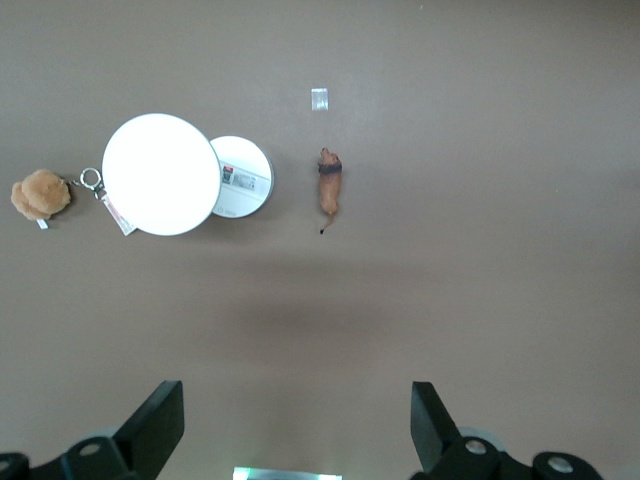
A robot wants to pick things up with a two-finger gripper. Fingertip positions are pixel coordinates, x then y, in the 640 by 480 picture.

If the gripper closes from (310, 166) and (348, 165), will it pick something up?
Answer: Yes

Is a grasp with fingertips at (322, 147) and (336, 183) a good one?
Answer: No

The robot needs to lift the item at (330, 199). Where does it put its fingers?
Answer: [[308, 182], [353, 175]]

